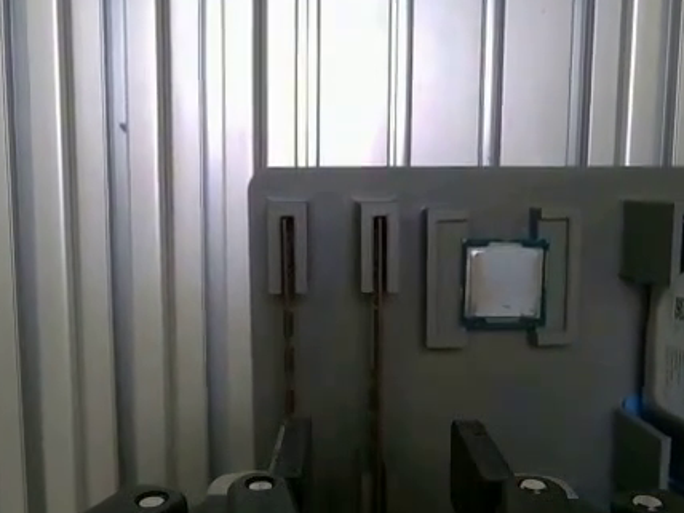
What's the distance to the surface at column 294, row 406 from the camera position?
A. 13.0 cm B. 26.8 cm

B

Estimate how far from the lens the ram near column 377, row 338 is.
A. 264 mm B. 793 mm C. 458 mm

A

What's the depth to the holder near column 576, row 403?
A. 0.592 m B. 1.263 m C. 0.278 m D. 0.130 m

C

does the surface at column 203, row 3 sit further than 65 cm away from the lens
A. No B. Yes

A

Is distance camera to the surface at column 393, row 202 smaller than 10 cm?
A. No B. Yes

A

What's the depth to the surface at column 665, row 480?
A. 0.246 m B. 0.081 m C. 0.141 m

A

